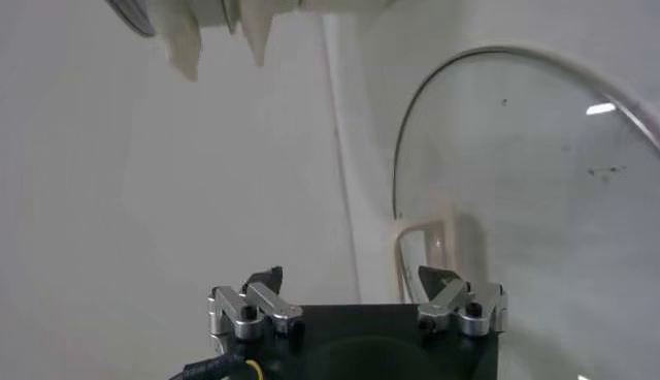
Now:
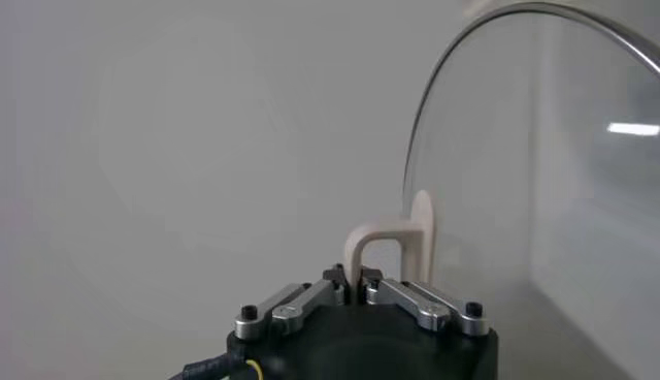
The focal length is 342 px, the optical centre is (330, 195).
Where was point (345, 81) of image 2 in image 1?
[160, 131]
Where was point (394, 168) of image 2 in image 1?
[223, 217]
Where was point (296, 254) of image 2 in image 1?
[123, 322]
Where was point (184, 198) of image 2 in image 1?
out of view
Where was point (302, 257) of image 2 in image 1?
[131, 325]
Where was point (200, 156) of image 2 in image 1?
out of view
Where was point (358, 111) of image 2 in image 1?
[177, 161]
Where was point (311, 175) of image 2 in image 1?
[132, 232]
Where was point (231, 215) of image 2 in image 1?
[32, 289]
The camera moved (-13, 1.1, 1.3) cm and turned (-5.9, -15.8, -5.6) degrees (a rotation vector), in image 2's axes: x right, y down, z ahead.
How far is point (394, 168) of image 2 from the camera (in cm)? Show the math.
Same point in image 1: (223, 217)
Lens distortion: small
Corrected for the turn = (223, 217) rotated by (5.9, 15.8, 5.6) degrees = (321, 176)
Shift in x = 321 − 394 = -73 px
Pixels from centre = 321 − 330 = -9 px
Depth = (focal length × move right − pixels from centre × move ahead) ÷ shift = (342 × (-13) − (-9) × 1.3) ÷ (-73) = (-4446 − (-11.7)) ÷ (-73) = -4434.3 ÷ (-73) = 60.7 cm
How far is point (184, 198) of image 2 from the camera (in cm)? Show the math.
Same point in image 1: out of view, so can't triangulate
Depth ≈ 64.5 cm
